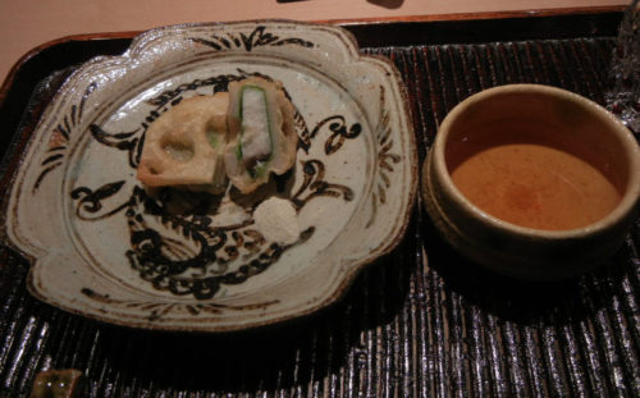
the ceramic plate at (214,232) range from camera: 11.0 inches
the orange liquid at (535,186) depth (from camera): 10.2 inches
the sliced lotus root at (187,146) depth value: 11.7 inches
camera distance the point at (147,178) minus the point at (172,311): 1.8 inches
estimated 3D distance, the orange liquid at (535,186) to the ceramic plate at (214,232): 5.5 inches
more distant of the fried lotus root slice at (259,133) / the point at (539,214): the fried lotus root slice at (259,133)
